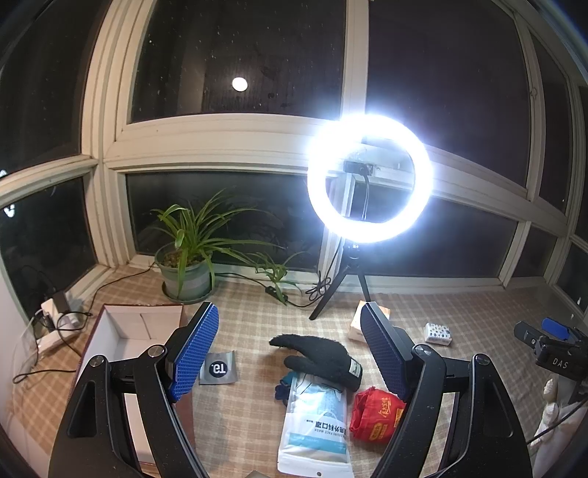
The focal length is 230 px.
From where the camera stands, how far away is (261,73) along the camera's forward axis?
0.410 meters

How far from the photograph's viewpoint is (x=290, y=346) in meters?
0.361

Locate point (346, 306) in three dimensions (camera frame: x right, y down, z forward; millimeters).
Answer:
(154, 162, 571)

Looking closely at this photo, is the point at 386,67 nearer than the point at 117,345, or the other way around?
the point at 117,345

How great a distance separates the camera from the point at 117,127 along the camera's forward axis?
1.399ft

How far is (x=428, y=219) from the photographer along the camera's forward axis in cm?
59.2

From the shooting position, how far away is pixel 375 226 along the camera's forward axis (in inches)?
17.02

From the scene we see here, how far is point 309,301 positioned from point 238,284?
0.658 feet

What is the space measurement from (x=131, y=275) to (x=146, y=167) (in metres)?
0.328

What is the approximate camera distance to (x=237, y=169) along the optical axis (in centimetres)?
51.4

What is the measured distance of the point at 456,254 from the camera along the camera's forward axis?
64.8cm

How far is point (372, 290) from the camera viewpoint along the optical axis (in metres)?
0.644

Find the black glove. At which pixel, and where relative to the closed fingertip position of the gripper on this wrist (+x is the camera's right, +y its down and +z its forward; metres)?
(320,355), offset (0.053, 0.147, 0.212)

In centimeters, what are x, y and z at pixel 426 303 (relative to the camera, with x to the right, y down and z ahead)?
(42.5, 17.8, 59.0)

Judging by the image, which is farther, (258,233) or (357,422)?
(258,233)

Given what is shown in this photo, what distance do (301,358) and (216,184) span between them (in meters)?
0.452

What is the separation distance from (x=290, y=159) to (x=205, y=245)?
27.9cm

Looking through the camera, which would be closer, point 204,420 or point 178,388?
point 178,388
